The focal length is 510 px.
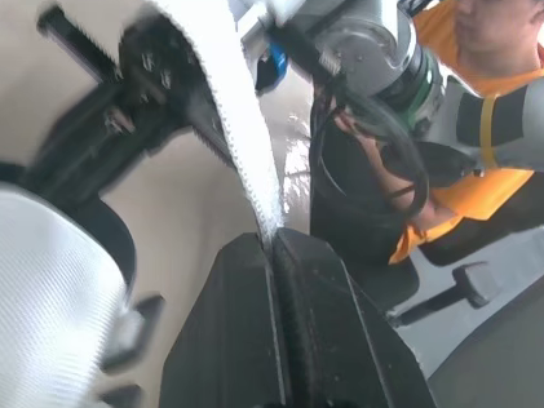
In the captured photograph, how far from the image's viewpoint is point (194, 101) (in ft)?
0.629

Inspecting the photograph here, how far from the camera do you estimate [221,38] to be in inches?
3.32

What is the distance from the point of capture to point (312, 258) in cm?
7.8

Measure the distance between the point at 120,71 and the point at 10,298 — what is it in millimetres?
115

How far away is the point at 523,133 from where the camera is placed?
0.329m

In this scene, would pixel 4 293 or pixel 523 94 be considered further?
pixel 523 94

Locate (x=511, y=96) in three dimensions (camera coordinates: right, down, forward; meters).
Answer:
(0.153, -0.069, 0.342)

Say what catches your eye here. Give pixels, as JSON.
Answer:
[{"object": "orange vest", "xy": [455, 190]}]

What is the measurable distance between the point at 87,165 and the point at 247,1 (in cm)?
8.4

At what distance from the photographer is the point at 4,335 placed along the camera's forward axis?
3.99 inches

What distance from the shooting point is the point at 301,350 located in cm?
6.4

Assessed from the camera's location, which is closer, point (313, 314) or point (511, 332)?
point (313, 314)

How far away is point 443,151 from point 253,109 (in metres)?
0.301

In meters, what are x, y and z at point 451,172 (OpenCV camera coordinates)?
(0.126, -0.022, 0.370)

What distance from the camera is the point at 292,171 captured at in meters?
0.411

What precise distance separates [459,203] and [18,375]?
36.25 inches

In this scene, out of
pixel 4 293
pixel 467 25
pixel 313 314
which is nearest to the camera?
pixel 313 314

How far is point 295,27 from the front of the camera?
0.603ft
